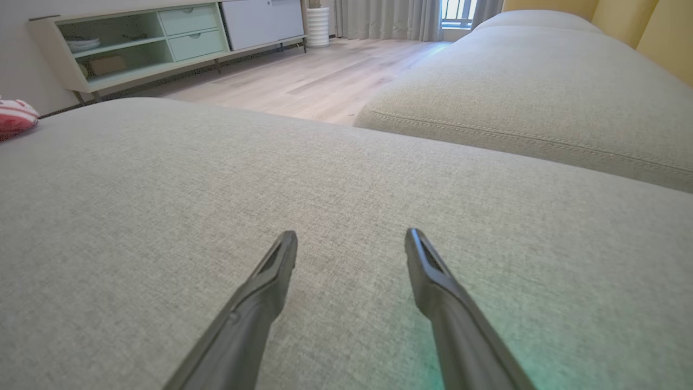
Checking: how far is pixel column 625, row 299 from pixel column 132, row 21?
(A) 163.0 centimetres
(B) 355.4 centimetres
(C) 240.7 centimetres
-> C
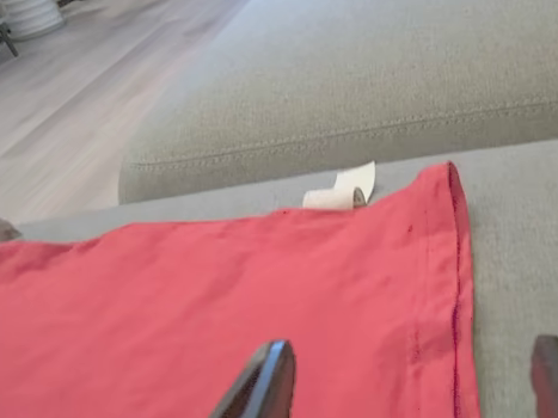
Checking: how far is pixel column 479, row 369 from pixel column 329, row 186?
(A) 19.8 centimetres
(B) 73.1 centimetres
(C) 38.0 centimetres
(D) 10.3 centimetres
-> A
